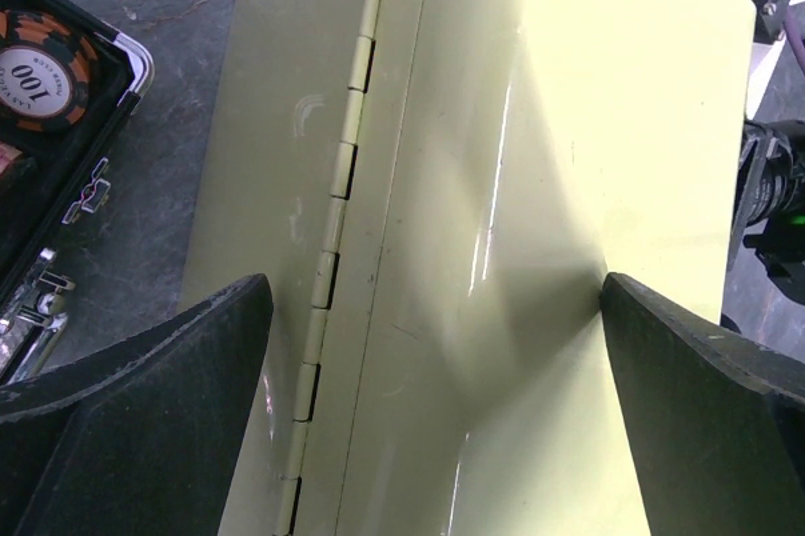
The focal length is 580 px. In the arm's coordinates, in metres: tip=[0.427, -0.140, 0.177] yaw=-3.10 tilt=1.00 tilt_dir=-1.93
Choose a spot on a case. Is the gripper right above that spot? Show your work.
Case: at (2, 292)
Spot straight below the gripper: (434, 289)
Gap right in the image ~ -0.103 m
Gap up in the image ~ -0.007 m
Image right, in the arm's axes = (cos(yaw), sin(yaw)) = (cos(-3.10), sin(-3.10)) = (-0.999, -0.042)
Image up, in the arm's axes = (-sin(yaw), cos(yaw)) = (0.042, -0.999)
Move = gap right * image right + gap up * image up = -0.103 * (-0.999, -0.042) + (-0.007) * (0.042, -0.999) = (0.103, 0.011) m
Goal = tip + move = (0.427, -0.140) + (0.103, 0.011) = (0.530, -0.129) m
Distance to move = sqrt(0.103**2 + 0.011**2) = 0.104 m
Lined up (within 0.02 m)? 0.104 >= 0.02, so no
